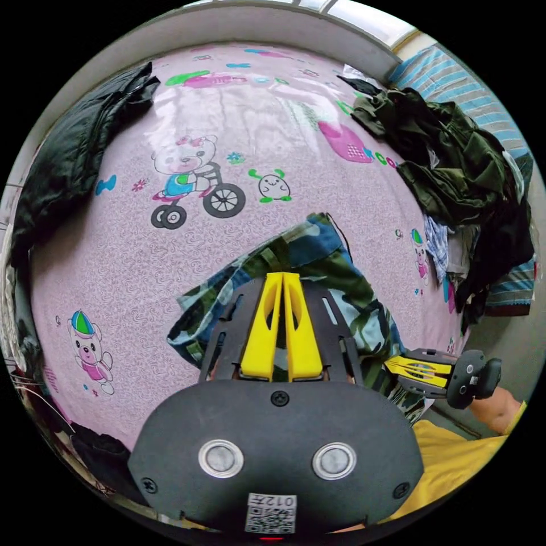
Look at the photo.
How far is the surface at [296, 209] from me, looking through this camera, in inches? The depth is 9.9 inches.
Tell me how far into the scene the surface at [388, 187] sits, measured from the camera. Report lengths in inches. The depth is 12.9 inches.
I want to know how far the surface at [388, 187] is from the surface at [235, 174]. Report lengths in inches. Close to 15.5 inches.
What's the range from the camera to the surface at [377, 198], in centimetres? The camera is 30.8 centimetres from the surface at [377, 198].
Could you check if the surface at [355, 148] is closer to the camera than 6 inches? no
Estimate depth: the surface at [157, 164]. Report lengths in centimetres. About 19.7 centimetres.
